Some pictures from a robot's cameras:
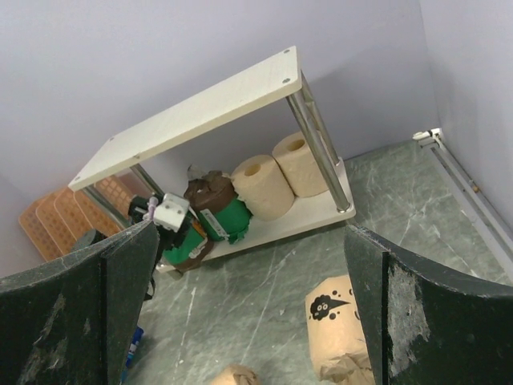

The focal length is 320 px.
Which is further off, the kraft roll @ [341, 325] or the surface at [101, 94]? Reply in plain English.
Measured from the camera, the farther of the kraft roll @ [341, 325] and the surface at [101, 94] is the surface at [101, 94].
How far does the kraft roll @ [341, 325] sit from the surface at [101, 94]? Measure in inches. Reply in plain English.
The real-world distance between the surface at [101, 94] and the kraft roll @ [341, 325] is approximately 29.9 in.
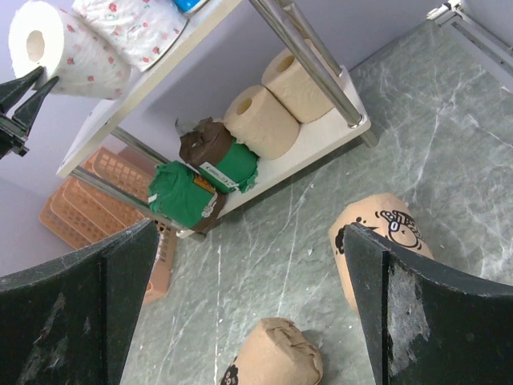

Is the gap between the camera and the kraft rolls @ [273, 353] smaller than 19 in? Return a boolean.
true
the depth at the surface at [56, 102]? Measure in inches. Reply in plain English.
The camera is separated from the surface at [56, 102] by 30.4 in.
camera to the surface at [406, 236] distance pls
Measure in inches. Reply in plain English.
The distance between the lens and the surface at [406, 236] is 14.2 in.
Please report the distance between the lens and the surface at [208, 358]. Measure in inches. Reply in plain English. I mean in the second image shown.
In camera coordinates, the surface at [208, 358] has a depth of 22.8 in.
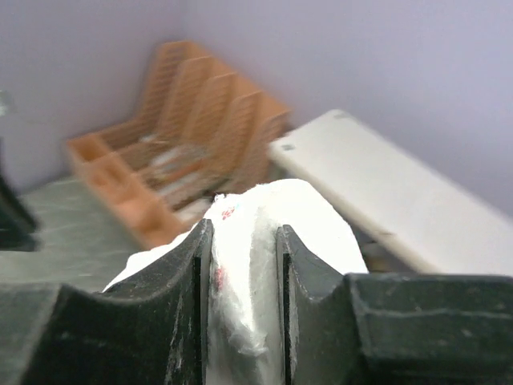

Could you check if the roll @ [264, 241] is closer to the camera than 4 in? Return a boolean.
false
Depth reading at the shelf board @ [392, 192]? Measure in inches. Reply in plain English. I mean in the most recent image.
From where the picture was taken, the shelf board @ [392, 192] is about 17.1 in away.
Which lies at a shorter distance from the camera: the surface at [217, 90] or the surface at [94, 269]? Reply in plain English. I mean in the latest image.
In the comparison between the surface at [217, 90] and the surface at [94, 269], the closer to the camera is the surface at [94, 269].
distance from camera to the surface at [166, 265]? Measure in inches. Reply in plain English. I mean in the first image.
The z-distance from the camera to the surface at [166, 265] is 30.1 in.
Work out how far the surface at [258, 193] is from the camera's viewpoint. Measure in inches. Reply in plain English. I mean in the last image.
The depth of the surface at [258, 193] is 5.6 in.
